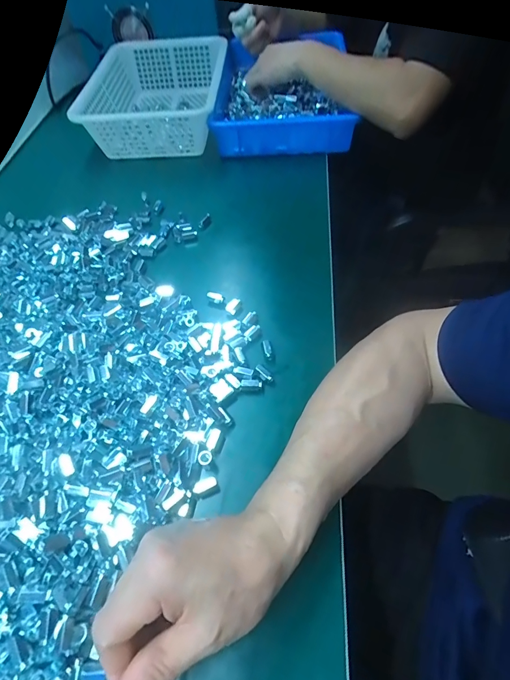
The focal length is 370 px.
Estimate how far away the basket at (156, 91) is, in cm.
67.1
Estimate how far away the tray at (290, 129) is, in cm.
65.6
